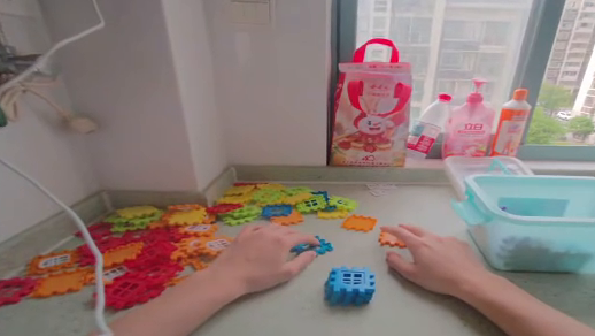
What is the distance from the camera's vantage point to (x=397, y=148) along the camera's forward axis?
2.468 ft

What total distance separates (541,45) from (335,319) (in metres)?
0.808

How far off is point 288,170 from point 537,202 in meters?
0.498

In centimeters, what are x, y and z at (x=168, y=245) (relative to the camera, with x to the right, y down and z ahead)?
(-18.0, 14.4, 54.1)

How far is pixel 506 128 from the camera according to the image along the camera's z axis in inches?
29.05

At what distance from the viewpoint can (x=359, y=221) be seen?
23.38 inches

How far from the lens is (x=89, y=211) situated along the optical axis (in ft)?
2.186

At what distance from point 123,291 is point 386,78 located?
607 mm

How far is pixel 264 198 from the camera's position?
2.307 feet

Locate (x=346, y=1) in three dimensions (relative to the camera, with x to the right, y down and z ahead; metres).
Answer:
(0.103, -0.453, 0.719)

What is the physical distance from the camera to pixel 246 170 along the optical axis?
0.811 meters

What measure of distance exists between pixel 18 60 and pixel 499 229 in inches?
25.38

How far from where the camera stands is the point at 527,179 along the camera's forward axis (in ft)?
1.713

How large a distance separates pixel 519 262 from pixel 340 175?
42.6 centimetres

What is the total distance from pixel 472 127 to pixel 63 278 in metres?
0.774

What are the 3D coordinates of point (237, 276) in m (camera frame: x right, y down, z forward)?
(-0.064, 0.161, 0.416)

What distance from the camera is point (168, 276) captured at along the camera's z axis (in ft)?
1.571

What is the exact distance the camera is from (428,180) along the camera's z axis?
0.735m
